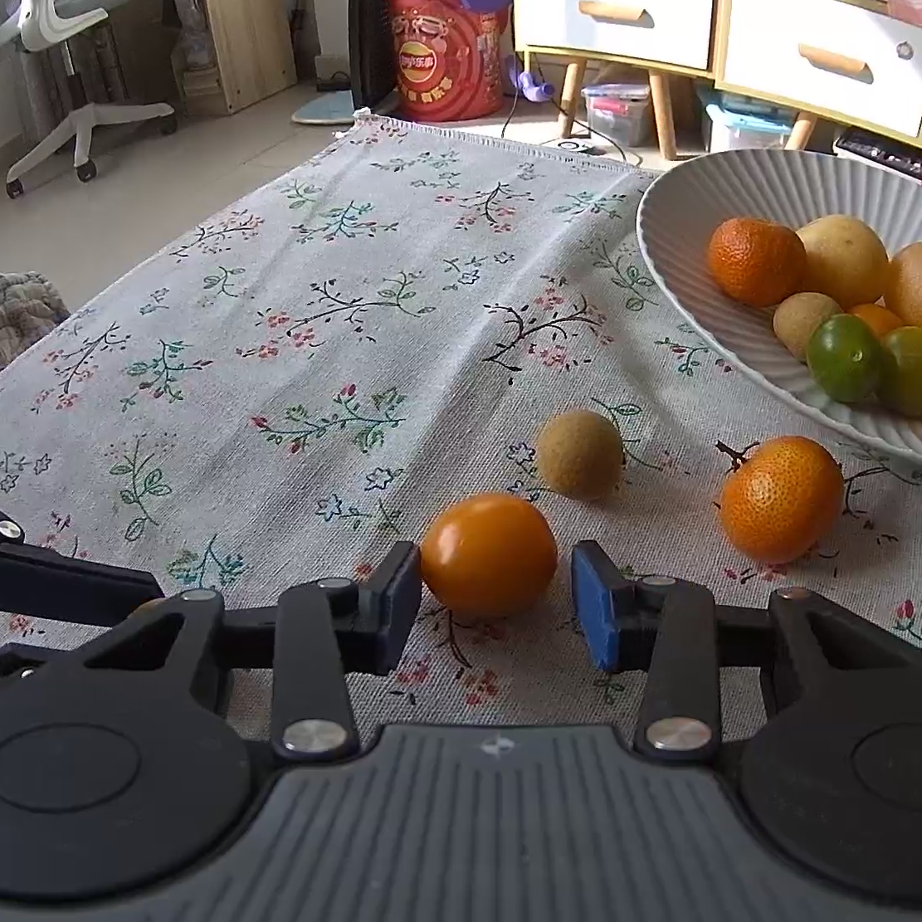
Input: Depth to the smooth orange fruit located at x=489, y=554, please. Give it in millimetres. No need to be exact.
Output: 147
Input: The tan round fruit located at x=578, y=452: how wide (millimetres)? No need to be exact.
Output: 27
Input: closest to cam between the rough mandarin located at x=781, y=498 and the office chair located at x=45, y=15?
Output: rough mandarin
Input: Which one is more distant from the lens: the tan round fruit located at x=578, y=452 or the white ribbed bowl located at x=675, y=197?
Output: white ribbed bowl
